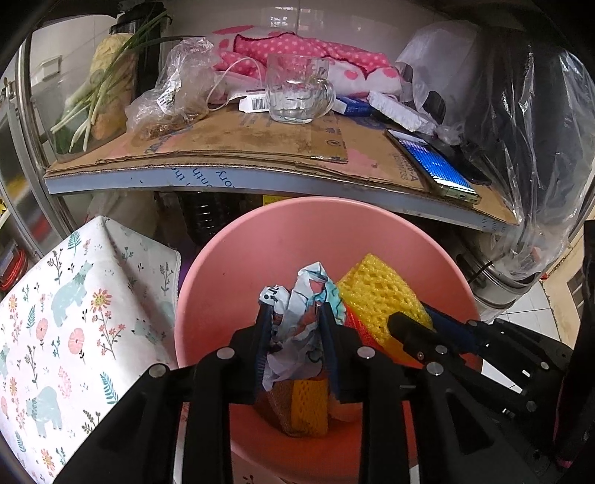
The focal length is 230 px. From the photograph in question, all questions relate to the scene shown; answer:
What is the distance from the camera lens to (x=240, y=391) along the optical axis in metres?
0.06

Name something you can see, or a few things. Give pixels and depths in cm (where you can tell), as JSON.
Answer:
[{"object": "cardboard-lined shelf", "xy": [238, 156], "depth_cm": 21.1}, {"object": "pink basin", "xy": [298, 209], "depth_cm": 20.3}, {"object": "glass mug", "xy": [298, 93]}, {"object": "floral cloth", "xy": [67, 317]}, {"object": "crumpled printed paper", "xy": [309, 283], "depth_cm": 13.6}, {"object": "lit phone", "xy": [431, 164], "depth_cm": 22.0}]

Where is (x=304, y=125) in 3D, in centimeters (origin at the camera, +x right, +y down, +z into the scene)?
(1.1, -16.7, 26.7)

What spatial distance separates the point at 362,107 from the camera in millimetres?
340

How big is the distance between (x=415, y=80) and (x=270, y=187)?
38.9 cm

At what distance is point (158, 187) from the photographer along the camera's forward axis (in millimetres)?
250

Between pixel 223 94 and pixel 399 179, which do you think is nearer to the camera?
pixel 399 179

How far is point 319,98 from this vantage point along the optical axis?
237 millimetres

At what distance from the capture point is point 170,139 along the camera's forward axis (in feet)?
0.75

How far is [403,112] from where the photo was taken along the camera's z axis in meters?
0.31

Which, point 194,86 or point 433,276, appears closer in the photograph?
point 433,276

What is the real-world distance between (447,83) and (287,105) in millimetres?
358

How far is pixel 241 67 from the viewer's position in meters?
0.30

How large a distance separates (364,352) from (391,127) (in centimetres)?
37.4

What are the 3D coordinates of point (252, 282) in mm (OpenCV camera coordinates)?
(-41, 27, 209)

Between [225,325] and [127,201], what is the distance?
42.7cm

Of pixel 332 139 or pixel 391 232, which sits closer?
pixel 391 232

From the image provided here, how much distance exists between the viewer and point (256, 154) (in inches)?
8.36
